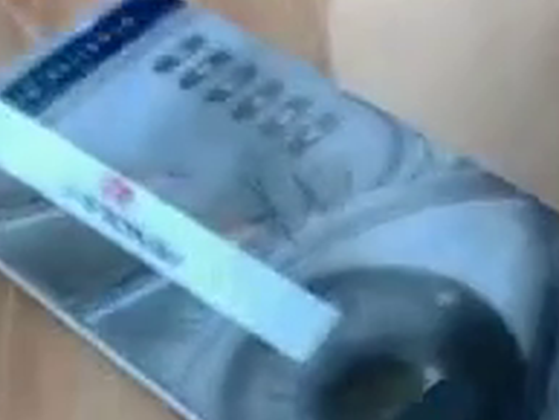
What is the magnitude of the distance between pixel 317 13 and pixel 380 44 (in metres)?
0.016

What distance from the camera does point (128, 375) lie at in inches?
5.75

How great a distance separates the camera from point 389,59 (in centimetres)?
17.8

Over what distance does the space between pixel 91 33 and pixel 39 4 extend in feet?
0.111

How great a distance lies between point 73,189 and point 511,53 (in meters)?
0.080

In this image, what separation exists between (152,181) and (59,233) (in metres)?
0.015

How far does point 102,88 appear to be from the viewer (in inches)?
6.56

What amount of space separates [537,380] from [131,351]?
0.183 ft

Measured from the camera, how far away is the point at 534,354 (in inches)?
4.83

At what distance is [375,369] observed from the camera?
126 millimetres

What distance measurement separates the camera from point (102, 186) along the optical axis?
154 millimetres

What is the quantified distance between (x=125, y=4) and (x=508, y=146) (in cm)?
7.2

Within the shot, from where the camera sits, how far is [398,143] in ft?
0.484

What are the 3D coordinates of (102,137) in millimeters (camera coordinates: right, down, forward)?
(-26, -11, 160)

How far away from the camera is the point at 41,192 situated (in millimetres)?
156

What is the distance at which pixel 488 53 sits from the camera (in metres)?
0.175

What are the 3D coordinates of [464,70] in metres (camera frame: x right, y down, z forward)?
(0.034, -0.026, 0.172)

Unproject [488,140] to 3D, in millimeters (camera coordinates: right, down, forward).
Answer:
(36, -12, 161)
